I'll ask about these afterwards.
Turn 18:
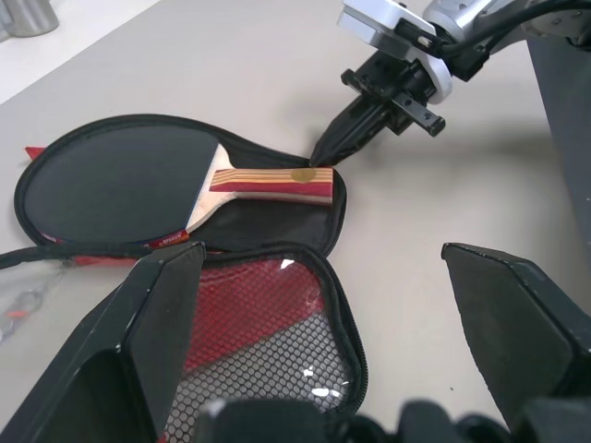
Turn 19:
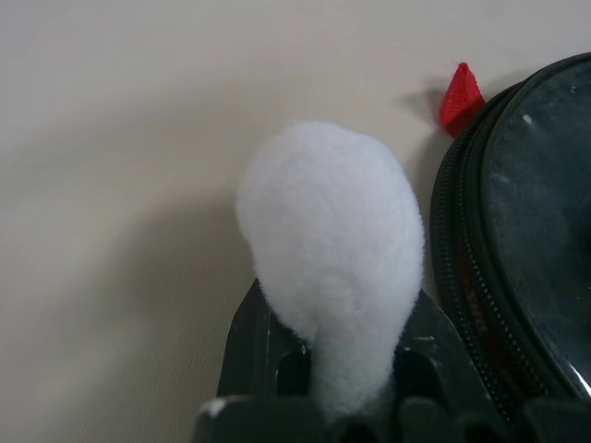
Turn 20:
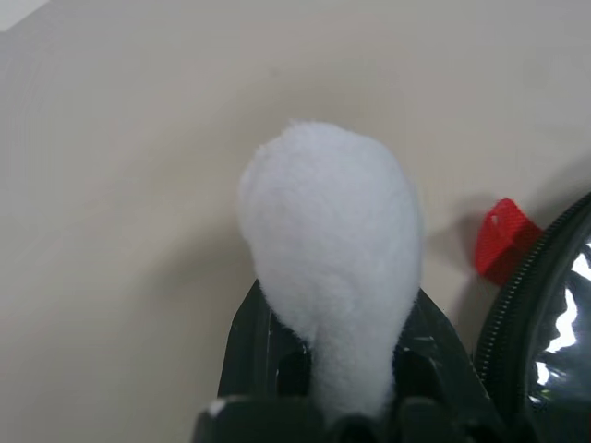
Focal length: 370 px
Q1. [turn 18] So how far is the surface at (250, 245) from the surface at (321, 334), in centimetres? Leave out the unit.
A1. 7.8

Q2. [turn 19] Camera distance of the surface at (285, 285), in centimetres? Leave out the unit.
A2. 6.1

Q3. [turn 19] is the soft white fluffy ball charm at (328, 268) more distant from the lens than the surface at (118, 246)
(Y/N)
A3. N

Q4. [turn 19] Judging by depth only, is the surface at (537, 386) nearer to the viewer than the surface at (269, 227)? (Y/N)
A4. N

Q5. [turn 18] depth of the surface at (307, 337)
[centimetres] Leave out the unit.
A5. 20.8

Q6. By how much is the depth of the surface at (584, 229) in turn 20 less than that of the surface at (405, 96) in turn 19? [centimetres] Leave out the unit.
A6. 5.0

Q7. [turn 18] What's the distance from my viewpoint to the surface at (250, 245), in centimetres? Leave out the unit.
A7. 25.0

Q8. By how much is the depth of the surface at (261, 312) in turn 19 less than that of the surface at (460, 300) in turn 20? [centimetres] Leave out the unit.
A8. 5.3

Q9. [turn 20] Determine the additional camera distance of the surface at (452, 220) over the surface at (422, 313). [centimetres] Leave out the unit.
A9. 5.9

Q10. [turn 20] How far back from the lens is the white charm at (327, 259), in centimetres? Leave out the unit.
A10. 5.9

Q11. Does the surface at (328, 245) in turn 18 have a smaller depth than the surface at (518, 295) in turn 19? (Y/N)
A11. N

